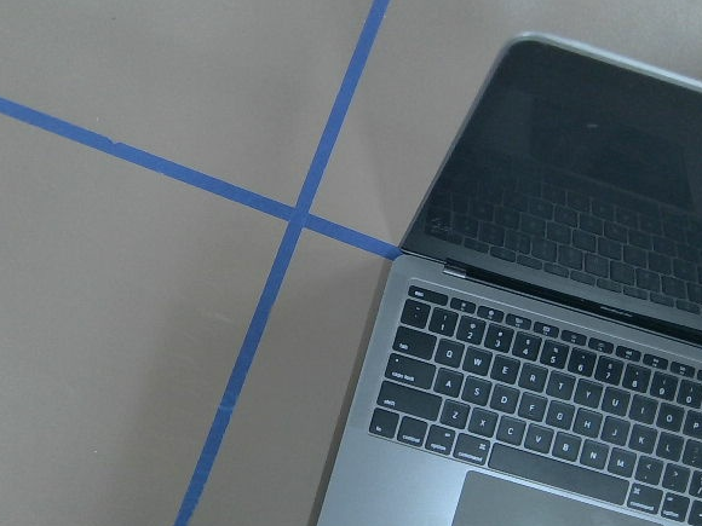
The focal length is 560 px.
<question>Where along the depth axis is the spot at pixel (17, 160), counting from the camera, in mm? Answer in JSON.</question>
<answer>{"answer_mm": 380}</answer>
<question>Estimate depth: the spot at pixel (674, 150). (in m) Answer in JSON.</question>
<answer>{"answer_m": 0.214}</answer>
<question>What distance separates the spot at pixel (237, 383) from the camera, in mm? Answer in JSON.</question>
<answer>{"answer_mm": 378}</answer>
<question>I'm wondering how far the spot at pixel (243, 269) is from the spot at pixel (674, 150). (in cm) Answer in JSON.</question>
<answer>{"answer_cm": 26.1}</answer>
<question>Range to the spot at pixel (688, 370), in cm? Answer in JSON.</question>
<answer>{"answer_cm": 37.7}</answer>
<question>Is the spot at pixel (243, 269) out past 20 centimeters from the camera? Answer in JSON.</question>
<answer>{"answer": true}</answer>
